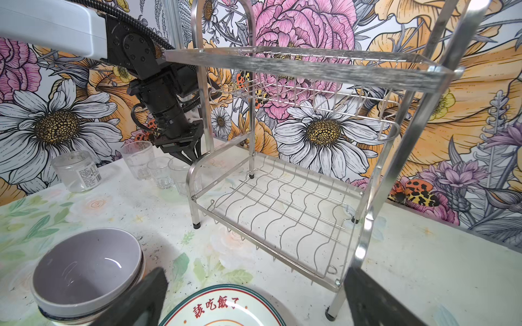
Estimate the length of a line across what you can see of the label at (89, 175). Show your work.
Actual span: about 5.4 cm
Edges: (85, 167), (95, 185)
Span in the image = sqrt((95 - 85)^2 + (185 - 167)^2) = 21 px
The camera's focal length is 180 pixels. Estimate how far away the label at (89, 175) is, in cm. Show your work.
Distance = focal length * actual span / span in the image = 180 * 5.4 / 21 = 46.3 cm
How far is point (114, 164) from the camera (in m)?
0.63
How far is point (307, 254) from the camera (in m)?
0.38
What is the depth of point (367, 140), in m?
0.52
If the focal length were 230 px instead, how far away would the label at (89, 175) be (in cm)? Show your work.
Distance = focal length * actual span / span in the image = 230 * 5.4 / 21 = 59.1 cm
